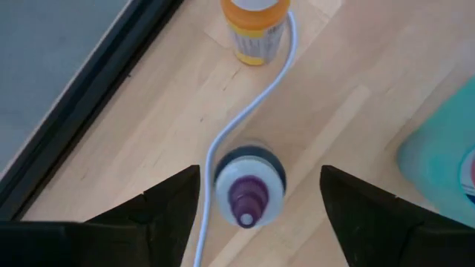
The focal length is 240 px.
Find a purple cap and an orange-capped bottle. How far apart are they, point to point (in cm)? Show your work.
Purple cap: pixel (248, 191), depth ≈ 8.3 cm
Orange-capped bottle: pixel (254, 15), depth ≈ 10.5 cm
Offset in the image plane ≈ 7.2 cm
Depth offset = 10.5 - 8.3 = 2.2 cm
Total distance = sqrt(offset in the image plane^2 + depth offset^2) = sqrt(7.2^2 + 2.2^2) = 7.5 cm
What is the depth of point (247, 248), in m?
0.19
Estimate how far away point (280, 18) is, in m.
0.11
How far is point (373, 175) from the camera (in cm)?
18.1
